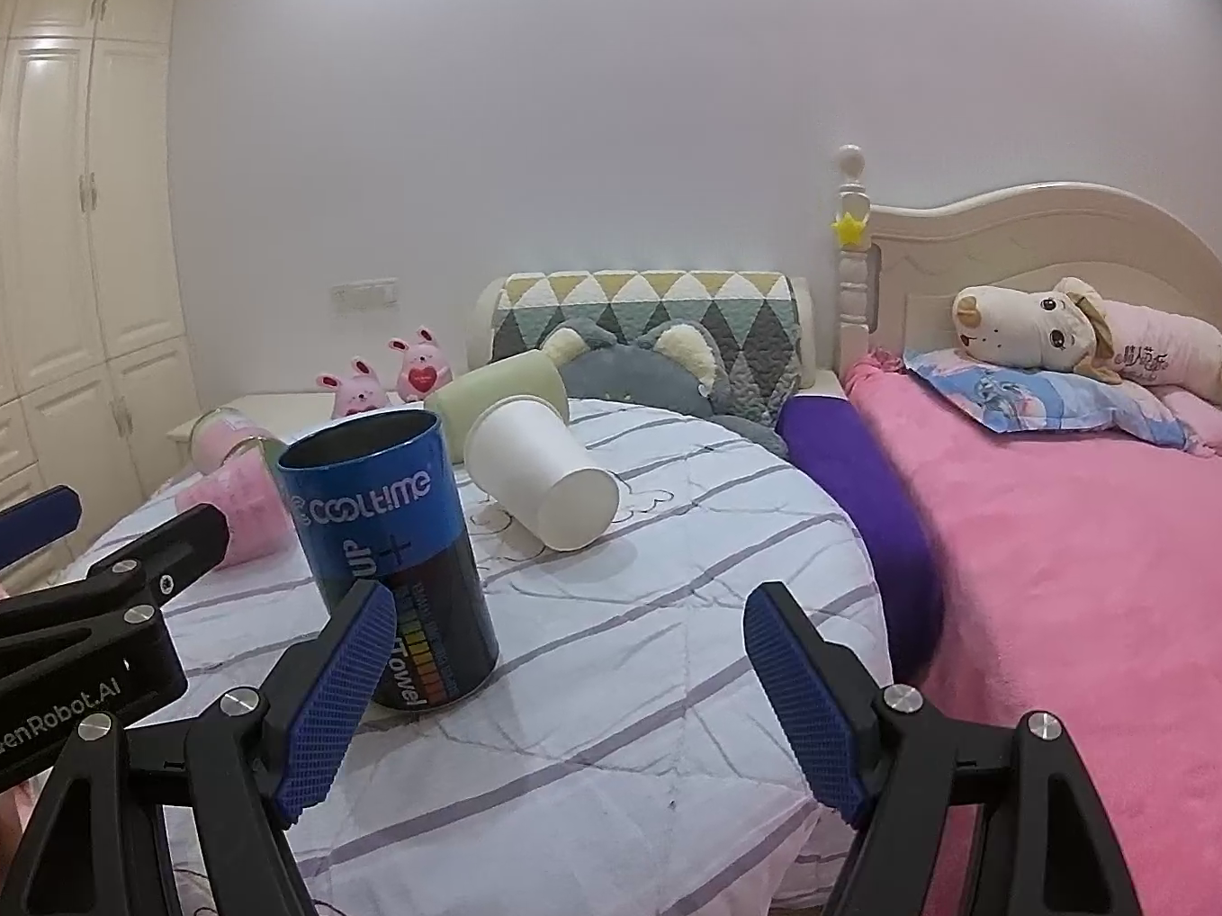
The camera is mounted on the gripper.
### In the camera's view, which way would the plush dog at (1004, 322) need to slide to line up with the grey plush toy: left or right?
left

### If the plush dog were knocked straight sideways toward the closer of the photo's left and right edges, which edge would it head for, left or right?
right

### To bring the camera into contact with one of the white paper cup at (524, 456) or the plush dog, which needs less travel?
the white paper cup

